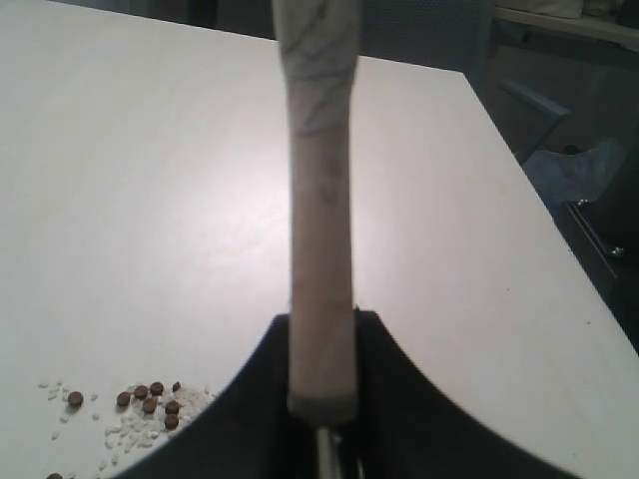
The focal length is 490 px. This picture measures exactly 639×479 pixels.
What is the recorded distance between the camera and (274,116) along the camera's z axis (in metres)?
0.57

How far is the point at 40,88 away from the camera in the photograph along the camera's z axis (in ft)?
1.74

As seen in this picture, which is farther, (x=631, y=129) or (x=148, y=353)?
(x=631, y=129)

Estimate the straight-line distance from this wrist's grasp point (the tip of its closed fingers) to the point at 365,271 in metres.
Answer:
0.28

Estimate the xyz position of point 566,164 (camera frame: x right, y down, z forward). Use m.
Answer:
(1.013, -0.215, 2.019)

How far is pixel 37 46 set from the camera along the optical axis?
0.61 m

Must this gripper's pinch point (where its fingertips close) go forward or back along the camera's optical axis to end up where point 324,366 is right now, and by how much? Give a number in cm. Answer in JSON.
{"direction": "back", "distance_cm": 4.1}

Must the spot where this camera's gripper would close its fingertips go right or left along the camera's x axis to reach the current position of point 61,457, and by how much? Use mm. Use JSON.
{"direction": "left", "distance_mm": 129}

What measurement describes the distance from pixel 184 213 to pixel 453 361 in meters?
0.24

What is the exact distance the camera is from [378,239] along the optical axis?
430 mm

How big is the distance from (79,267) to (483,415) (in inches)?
11.27

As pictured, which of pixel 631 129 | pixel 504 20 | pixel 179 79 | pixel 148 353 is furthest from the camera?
pixel 631 129

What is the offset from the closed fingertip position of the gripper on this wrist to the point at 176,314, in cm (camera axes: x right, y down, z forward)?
(-9.6, 3.3, 20.8)

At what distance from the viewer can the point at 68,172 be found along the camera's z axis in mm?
427

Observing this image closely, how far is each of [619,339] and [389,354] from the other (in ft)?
1.22

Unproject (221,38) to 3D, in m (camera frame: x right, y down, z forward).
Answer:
(-0.144, -0.267, 0.739)

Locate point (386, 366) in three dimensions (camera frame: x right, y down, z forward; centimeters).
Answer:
(1.2, 2.7, 8.8)

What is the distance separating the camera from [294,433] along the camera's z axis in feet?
0.28

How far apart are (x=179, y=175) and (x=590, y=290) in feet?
1.23

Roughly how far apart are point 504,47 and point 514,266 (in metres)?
1.43

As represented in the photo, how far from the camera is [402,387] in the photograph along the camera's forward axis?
0.268 feet

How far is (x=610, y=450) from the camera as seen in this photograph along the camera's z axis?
0.31 meters

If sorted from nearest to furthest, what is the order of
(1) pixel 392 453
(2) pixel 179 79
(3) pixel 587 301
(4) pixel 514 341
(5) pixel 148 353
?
(1) pixel 392 453 < (5) pixel 148 353 < (4) pixel 514 341 < (3) pixel 587 301 < (2) pixel 179 79

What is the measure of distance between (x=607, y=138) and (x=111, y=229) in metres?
2.15

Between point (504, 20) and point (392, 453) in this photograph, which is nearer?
point (392, 453)

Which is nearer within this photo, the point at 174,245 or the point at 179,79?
the point at 174,245

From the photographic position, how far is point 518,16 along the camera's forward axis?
4.104 ft
